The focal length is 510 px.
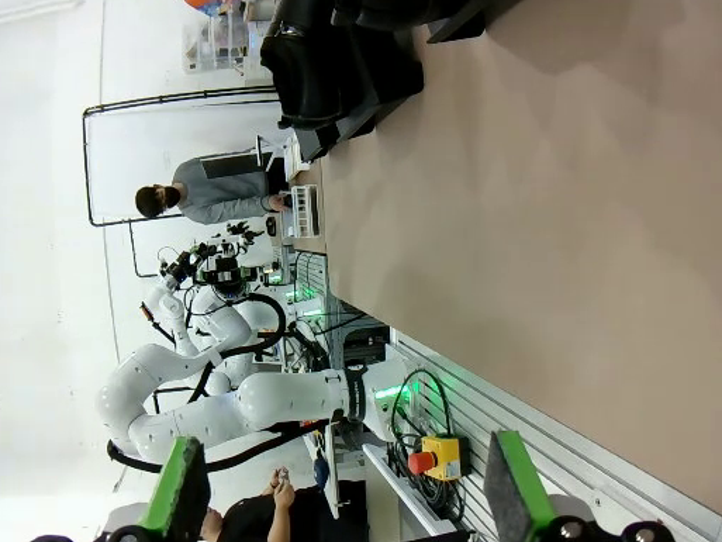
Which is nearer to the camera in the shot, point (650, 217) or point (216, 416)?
point (650, 217)

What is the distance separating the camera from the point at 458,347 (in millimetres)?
577

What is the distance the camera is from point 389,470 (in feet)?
3.887

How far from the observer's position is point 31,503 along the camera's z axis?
11.807 ft

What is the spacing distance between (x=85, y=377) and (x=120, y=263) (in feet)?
3.721

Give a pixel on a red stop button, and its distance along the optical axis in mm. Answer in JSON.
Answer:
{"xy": [437, 452], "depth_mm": 858}

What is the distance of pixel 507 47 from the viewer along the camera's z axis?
1.357 feet

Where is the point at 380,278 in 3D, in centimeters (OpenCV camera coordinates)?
(3.4, 1.2, 86.4)

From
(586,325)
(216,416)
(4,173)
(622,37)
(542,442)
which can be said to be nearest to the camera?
(622,37)

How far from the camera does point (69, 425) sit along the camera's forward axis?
4110mm

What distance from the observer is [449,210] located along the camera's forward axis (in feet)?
1.875

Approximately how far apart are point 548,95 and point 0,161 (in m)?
5.162

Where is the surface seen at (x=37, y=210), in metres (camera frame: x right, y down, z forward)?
(-3.017, -0.619, 4.094)

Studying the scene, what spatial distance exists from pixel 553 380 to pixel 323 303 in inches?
77.29

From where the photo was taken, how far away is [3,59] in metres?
3.958

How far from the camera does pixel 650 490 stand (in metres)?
0.431

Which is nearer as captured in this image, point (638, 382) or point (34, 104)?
point (638, 382)

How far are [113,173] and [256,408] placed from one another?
4033mm
